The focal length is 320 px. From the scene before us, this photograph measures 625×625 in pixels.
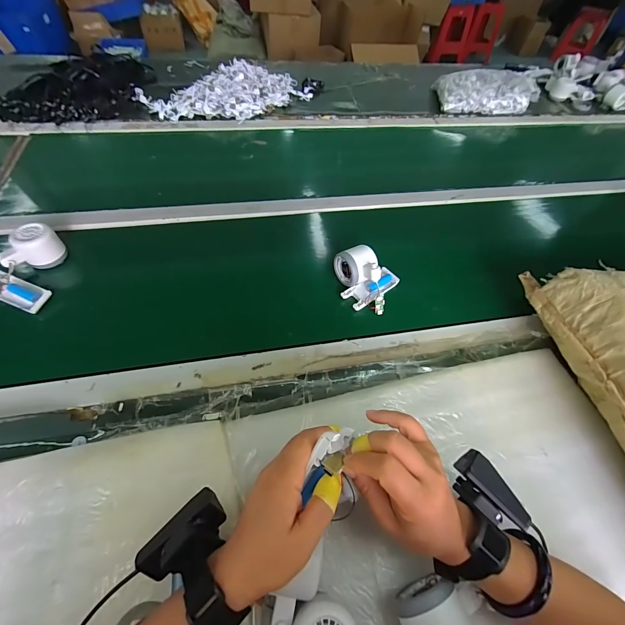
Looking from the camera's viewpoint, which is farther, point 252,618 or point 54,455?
point 54,455

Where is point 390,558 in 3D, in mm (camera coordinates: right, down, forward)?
(82, 257, 331)

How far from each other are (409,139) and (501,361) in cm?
64.6

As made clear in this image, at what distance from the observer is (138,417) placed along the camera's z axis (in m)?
0.393

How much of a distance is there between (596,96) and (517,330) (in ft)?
3.575

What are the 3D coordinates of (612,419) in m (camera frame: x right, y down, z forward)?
(0.378, 0.134, 0.398)

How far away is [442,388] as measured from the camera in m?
0.436

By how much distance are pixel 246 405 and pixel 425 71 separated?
1.252 meters

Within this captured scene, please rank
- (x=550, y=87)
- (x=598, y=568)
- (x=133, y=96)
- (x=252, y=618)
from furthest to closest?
(x=550, y=87)
(x=133, y=96)
(x=598, y=568)
(x=252, y=618)

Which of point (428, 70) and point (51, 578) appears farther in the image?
point (428, 70)

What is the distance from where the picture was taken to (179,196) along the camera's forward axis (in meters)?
0.773

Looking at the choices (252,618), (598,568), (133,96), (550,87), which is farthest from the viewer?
(550,87)

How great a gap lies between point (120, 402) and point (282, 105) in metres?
0.872

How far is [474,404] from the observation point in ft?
1.396

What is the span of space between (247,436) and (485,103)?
1099 millimetres

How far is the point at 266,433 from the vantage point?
0.387m

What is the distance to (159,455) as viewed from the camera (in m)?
0.361

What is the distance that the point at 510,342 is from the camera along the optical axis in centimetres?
49.1

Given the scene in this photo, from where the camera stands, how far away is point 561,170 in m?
1.193

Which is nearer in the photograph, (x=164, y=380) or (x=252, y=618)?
(x=252, y=618)

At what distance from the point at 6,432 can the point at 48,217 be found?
38.2cm

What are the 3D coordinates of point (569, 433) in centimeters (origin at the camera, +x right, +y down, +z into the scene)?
(33.6, 15.9, 41.3)

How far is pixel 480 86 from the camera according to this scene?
3.043ft
